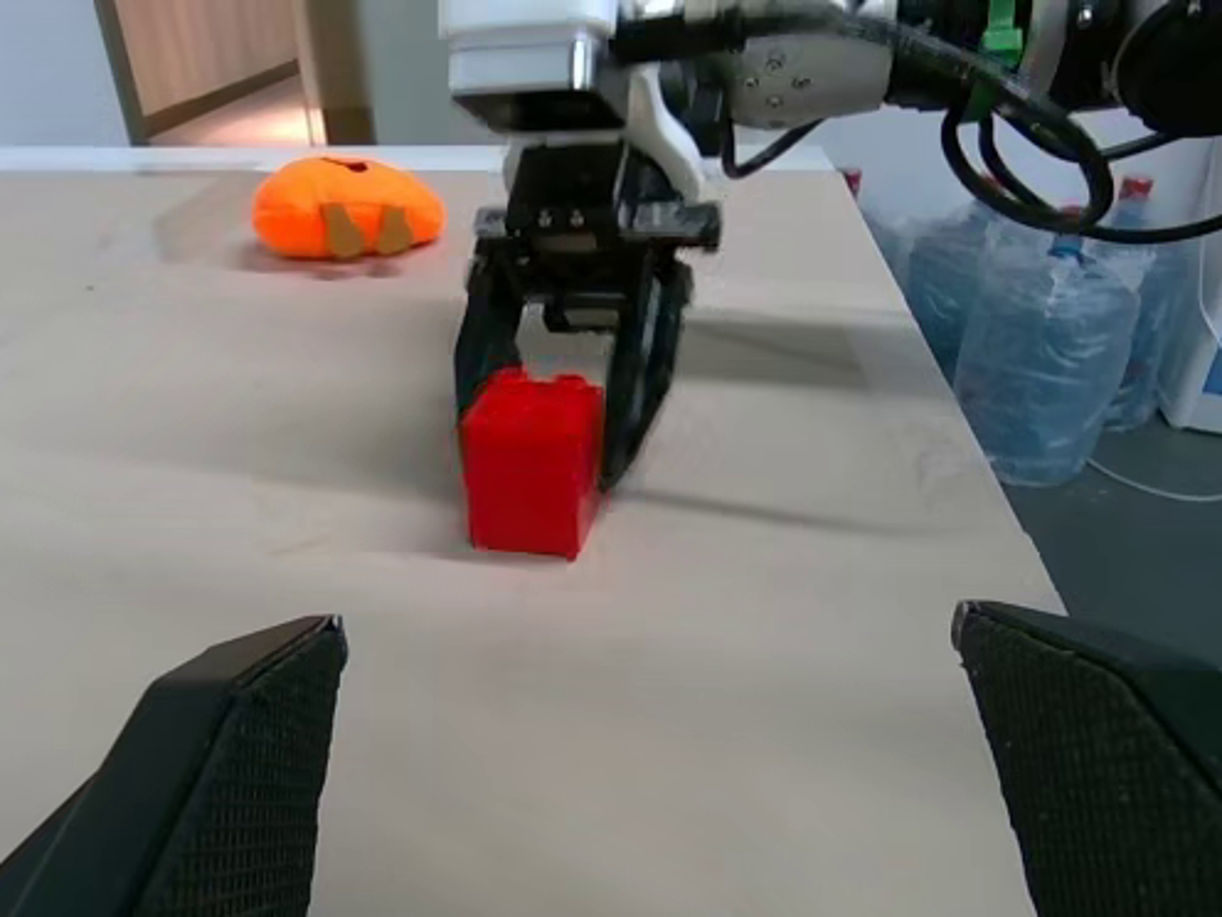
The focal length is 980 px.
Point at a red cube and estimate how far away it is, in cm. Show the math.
Position in the image: (530, 459)
Edge pixels: (519, 550), (536, 379)
Span in the image = √((536 - 519)² + (550 - 379)²) = 172 px
True span ≈ 4.6 cm
Depth = focal length × true span / span in the image = 980 × 4.6 / 172 = 26.2 cm
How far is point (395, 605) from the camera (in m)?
0.251
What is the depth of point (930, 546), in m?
0.269
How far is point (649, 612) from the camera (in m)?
0.246
